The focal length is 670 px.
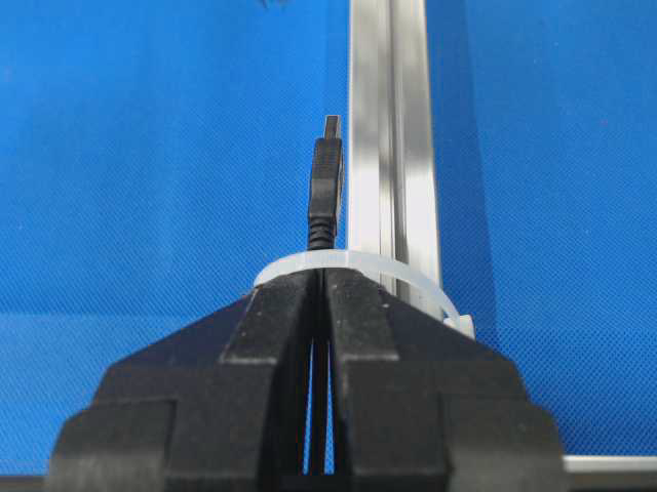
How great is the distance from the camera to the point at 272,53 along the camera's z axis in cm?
30.3

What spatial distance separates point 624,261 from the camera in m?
0.243

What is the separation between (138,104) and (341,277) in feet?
0.628

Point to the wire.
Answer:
(324, 191)

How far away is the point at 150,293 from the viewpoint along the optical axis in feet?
0.803

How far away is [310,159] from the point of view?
27.2 centimetres

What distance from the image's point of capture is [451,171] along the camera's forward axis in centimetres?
26.6

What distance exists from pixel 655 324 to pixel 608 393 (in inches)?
1.24

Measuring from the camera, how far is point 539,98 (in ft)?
0.927

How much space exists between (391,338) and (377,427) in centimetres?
2.4

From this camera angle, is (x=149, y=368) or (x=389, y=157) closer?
(x=149, y=368)

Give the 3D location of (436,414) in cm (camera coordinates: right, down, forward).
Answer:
(1.2, 1.7, 7.3)

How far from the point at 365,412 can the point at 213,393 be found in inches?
0.68

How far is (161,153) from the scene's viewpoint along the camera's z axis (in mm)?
277

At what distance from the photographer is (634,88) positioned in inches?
11.13

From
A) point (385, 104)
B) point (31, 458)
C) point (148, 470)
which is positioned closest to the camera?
point (148, 470)

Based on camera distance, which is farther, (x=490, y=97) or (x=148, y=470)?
(x=490, y=97)

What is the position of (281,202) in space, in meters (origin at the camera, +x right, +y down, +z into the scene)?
(-0.017, -0.021, 0.262)

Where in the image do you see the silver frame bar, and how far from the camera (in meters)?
(394, 123), 0.253 meters
